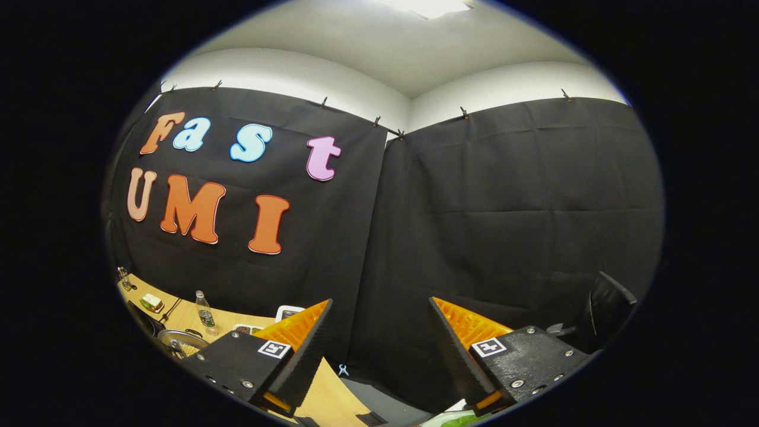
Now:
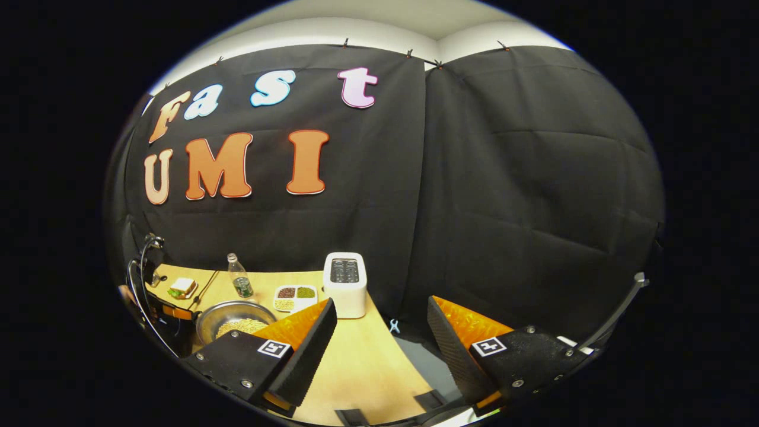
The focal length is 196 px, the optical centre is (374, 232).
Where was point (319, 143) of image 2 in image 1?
[280, 210]
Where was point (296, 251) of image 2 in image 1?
[251, 301]
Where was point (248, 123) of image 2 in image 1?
[224, 175]
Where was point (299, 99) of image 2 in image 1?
[270, 163]
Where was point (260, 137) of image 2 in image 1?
[231, 193]
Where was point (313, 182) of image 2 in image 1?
[271, 244]
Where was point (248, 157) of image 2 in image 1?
[219, 209]
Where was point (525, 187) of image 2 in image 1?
[453, 260]
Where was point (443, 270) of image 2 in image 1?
[382, 329]
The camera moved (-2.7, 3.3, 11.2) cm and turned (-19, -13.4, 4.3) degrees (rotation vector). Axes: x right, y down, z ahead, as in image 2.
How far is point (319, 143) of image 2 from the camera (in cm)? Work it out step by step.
Same point in image 1: (280, 210)
Lens distortion: too large to triangulate
Estimated depth ≈ 60.9 cm
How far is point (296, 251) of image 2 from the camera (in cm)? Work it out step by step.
Same point in image 1: (251, 301)
Lens distortion: too large to triangulate
Estimated depth ≈ 75.1 cm
